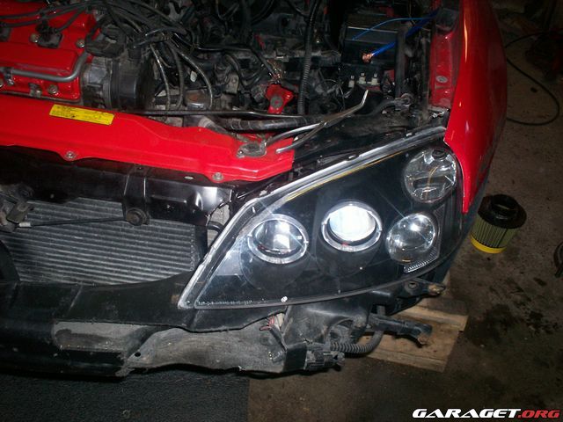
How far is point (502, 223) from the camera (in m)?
1.742
